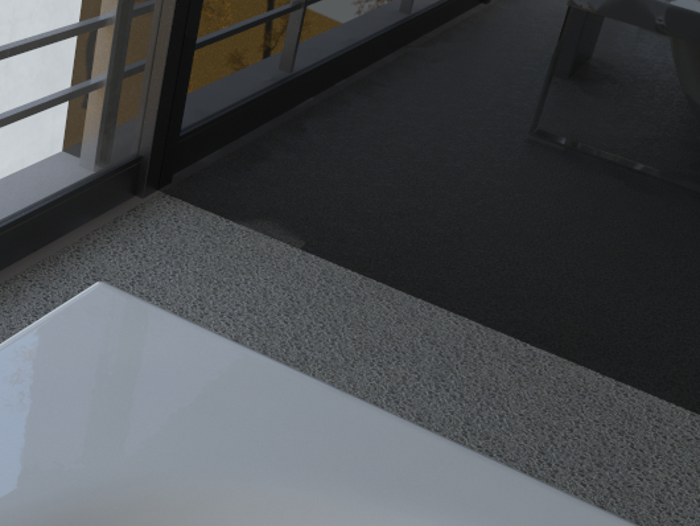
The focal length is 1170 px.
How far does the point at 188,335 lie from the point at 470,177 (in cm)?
121

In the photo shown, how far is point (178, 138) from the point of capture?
8.55 ft

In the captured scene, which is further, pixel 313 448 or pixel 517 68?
pixel 517 68

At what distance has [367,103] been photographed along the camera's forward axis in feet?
7.85

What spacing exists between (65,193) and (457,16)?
859mm

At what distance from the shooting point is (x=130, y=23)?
231 inches

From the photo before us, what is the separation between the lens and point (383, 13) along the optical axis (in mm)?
2310

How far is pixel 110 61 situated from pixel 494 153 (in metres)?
3.81

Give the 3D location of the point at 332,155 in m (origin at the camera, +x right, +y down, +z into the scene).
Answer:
(-0.04, -0.23, 2.47)

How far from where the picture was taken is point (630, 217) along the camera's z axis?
2.27 m

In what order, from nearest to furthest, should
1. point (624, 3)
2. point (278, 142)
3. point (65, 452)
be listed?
1. point (65, 452)
2. point (624, 3)
3. point (278, 142)

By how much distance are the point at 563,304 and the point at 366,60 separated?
2.06 ft

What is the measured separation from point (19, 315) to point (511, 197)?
98 centimetres

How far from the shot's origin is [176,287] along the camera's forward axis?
2.32m

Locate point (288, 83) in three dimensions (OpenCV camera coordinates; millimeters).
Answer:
(-129, -377, 2450)

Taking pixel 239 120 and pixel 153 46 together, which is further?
pixel 153 46

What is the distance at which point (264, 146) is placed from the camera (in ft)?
8.29

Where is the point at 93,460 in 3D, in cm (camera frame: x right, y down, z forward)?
(-23, 17, 104)

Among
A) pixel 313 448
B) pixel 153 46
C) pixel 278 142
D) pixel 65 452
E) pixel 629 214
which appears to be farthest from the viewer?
pixel 153 46

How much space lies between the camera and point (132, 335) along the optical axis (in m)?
1.22

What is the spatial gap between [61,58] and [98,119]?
2.11 meters

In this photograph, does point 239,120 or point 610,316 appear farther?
point 239,120

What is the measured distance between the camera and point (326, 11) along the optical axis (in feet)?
7.73
